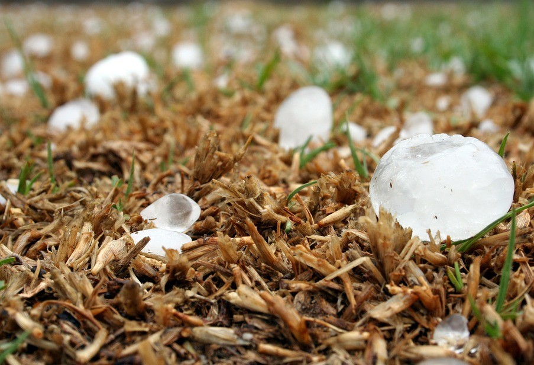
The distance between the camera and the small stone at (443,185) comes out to 18.6cm.
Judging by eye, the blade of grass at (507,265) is 17.2cm from the camera.
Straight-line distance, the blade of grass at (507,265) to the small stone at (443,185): 2.6cm.
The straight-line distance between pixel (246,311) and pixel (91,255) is 4.7cm.
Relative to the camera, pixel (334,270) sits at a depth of 18.8cm.
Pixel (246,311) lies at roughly 18.5cm from the camera.
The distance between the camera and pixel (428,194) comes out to 18.7cm.
